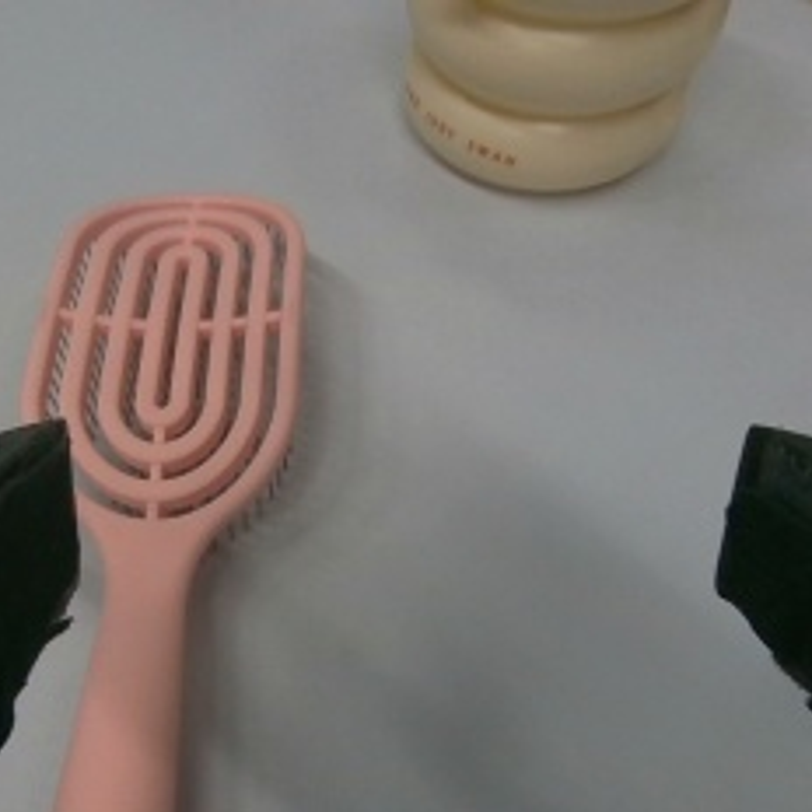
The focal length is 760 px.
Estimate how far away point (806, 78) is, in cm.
30.5
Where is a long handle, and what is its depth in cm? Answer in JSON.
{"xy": [117, 785], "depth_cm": 15.3}
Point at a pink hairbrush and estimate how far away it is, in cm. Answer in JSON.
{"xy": [166, 362], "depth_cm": 20.7}
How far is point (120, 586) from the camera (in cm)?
18.1
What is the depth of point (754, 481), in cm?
8.3
